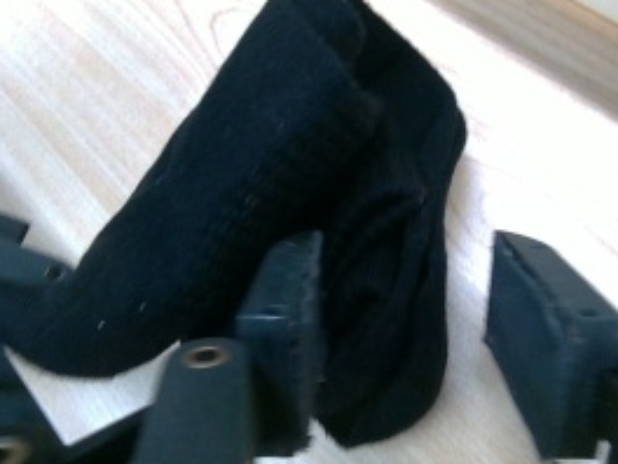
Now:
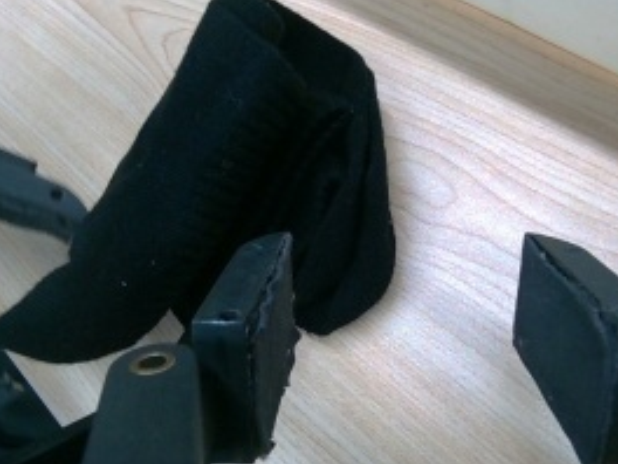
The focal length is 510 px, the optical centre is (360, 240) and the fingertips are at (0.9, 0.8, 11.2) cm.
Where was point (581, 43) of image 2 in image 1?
out of view
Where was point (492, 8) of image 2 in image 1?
[616, 14]
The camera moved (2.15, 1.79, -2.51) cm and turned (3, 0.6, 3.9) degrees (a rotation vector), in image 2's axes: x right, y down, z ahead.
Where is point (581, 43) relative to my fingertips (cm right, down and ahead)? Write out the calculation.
In image 1: out of view, so can't triangulate
Estimated depth ≈ 15.3 cm
Right of the camera = (x - centre x) * depth / focal length = (581 - 360) * 15.3 / 510 = 6.6 cm
Down from the camera = (y - centre y) * depth / focal length = (43 - 240) * 15.3 / 510 = -5.9 cm
Offset = (right, down, depth) - fingertips = (6.6, -5.9, 15.3) - (0.9, 0.8, 11.2) = (5.7, -6.7, 4.1) cm
Would the fingertips close on that exact spot? no
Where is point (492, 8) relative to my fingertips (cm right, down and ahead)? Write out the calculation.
In image 1: (616, 14)
Lens distortion: small
Without the rotation = (616, 14) rotated by (-3, -0.6, -3.9) degrees = (589, 30)
Disparity in x = 589 - 492 = 97 px
Pixels from centre = 589 - 360 = 229 px
Depth = (focal length * move right - pixels from centre * move ahead) / disparity = (510 * 2.15 - 229 * (-2.51)) / 97 = (1096.5 - (-574.79)) / 97 = 1671.29 / 97 = 17.2 cm
Right of the camera = (x - centre x) * depth / focal length = (492 - 360) * 17.2 / 510 = 4.5 cm
Down from the camera = (y - centre y) * depth / focal length = (8 - 240) * 17.2 / 510 = -7.8 cm
Offset = (right, down, depth) - fingertips = (4.5, -7.8, 17.2) - (0.9, 0.8, 11.2) = (3.6, -8.6, 6.0) cm
Would the fingertips close on that exact spot? no
